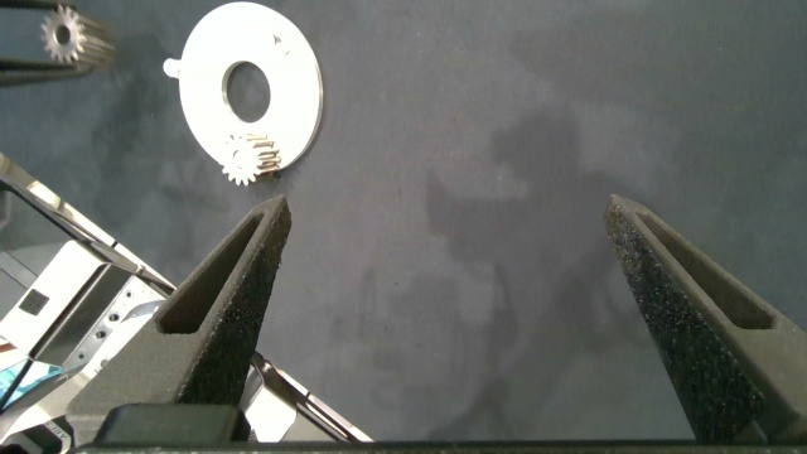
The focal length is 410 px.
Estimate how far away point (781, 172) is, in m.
0.256
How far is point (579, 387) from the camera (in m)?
0.328
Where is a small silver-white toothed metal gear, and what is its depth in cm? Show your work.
Position in the image: (254, 153)
Edges: (227, 159), (279, 159)
Size in pixels = 279 - 227 = 52 px
Physical size ~ 4.0 cm
Depth = focal length * physical size / size in pixels = 410 * 4.0 / 52 = 31.5 cm
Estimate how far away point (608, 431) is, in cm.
33.0
